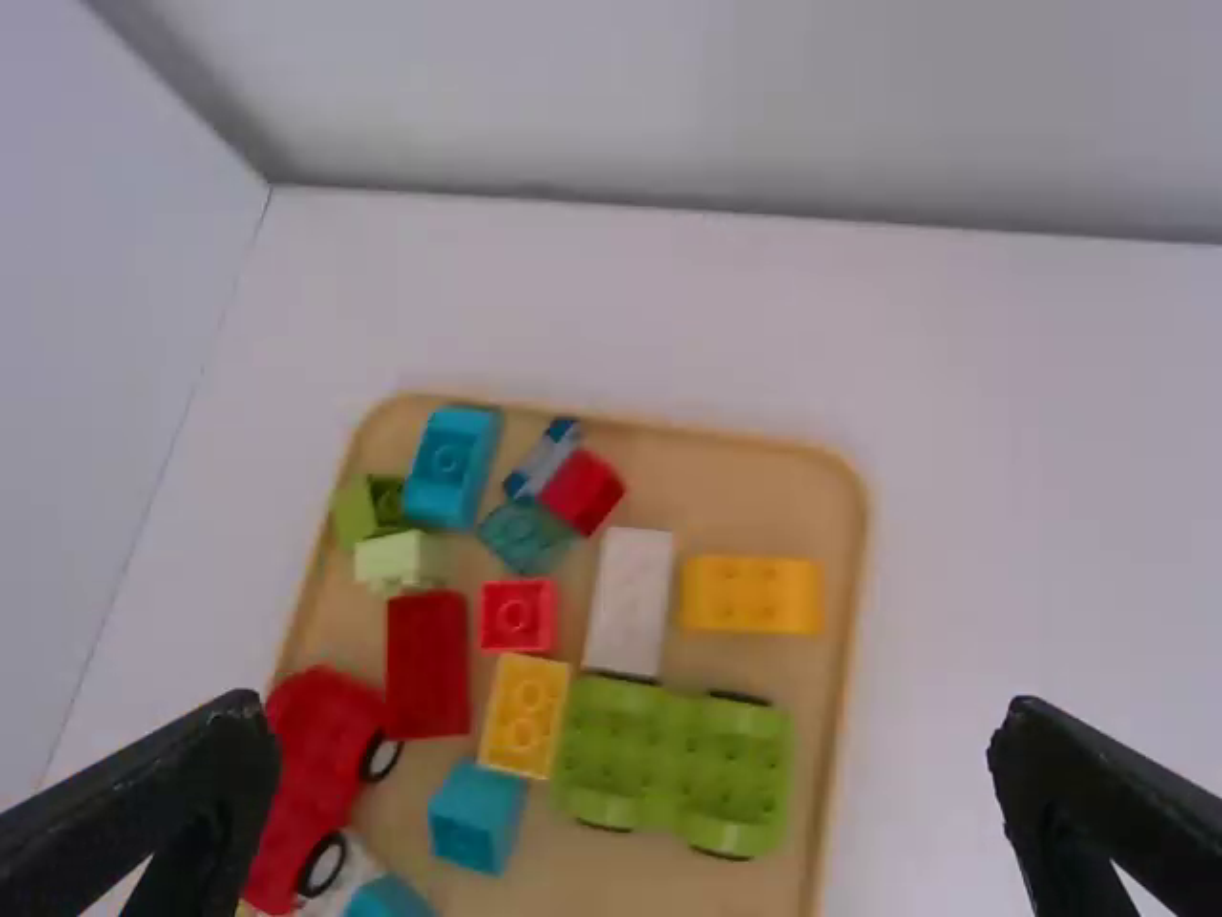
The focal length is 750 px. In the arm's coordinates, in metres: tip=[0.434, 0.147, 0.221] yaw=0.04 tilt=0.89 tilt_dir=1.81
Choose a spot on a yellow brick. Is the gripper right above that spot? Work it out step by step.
Yellow brick: at (751, 595)
Going straight down, the gripper lands at: (766, 773)
Gap right in the image ≈ -0.001 m
Gap up in the image ≈ 0.071 m
Image right, in the arm's axes = (cos(yaw), sin(yaw)) = (cos(0.04), sin(0.04)) = (0.999, 0.040)
Image up, in the arm's axes = (-sin(yaw), cos(yaw)) = (-0.040, 0.999)
Move = gap right · image right + gap up · image up = -0.001 · (0.999, 0.040) + 0.071 · (-0.040, 0.999) = (-0.004, 0.071) m
New position = tip + move = (0.434, 0.147) + (-0.004, 0.071) = (0.430, 0.218) m
Length of the move = √((-0.004)² + 0.071²) = 0.071 m
Lined up (within 0.02 m)? 0.071 ≥ 0.02, so no
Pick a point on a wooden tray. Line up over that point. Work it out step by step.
Wooden tray: at (833, 575)
Going straight down, the gripper lands at: (766, 773)
Gap right in the image ≈ 0.034 m
Gap up in the image ≈ 0.082 m
Image right, in the arm's axes = (cos(yaw), sin(yaw)) = (cos(0.04), sin(0.04)) = (0.999, 0.040)
Image up, in the arm's axes = (-sin(yaw), cos(yaw)) = (-0.040, 0.999)
Move = gap right · image right + gap up · image up = 0.034 · (0.999, 0.040) + 0.082 · (-0.040, 0.999) = (0.031, 0.083) m
New position = tip + move = (0.434, 0.147) + (0.031, 0.083) = (0.465, 0.230) m
Length of the move = √(0.031² + 0.083²) = 0.089 m
Already lined up (within 0.02 m)? 0.089 ≥ 0.02, so no
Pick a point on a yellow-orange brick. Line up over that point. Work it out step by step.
Yellow-orange brick: at (526, 715)
Going straight down, the gripper lands at: (766, 773)
Gap right in the image ≈ -0.101 m
Gap up in the image ≈ 0.025 m
Image right, in the arm's axes = (cos(yaw), sin(yaw)) = (cos(0.04), sin(0.04)) = (0.999, 0.040)
Image up, in the arm's axes = (-sin(yaw), cos(yaw)) = (-0.040, 0.999)
Move = gap right · image right + gap up · image up = -0.101 · (0.999, 0.040) + 0.025 · (-0.040, 0.999) = (-0.102, 0.021) m
New position = tip + move = (0.434, 0.147) + (-0.102, 0.021) = (0.332, 0.168) m
Length of the move = √((-0.102)² + 0.021²) = 0.104 m
Already lined up (within 0.02 m)? 0.104 ≥ 0.02, so no
